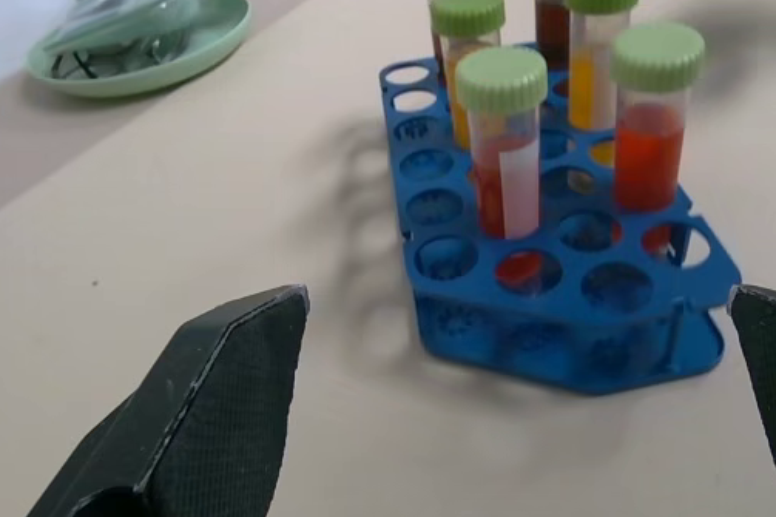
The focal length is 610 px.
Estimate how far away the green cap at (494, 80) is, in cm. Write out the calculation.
True size ≈ 3.3 cm
Endpoints: (455, 80), (546, 80)
Size in the image = 546 - 455 = 91 px
Distance = focal length * true size / size in the image = 610 * 3.3 / 91 = 22.1 cm
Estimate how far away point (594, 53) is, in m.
0.284
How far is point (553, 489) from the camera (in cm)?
21.4
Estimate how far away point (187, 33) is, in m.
0.518
